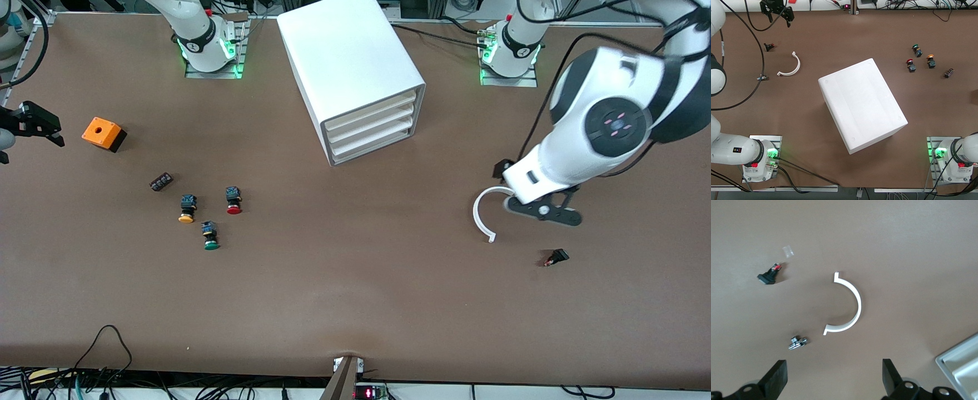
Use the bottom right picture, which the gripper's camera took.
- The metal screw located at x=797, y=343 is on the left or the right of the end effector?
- left
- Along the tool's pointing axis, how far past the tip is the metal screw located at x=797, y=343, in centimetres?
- ~34.8 centimetres
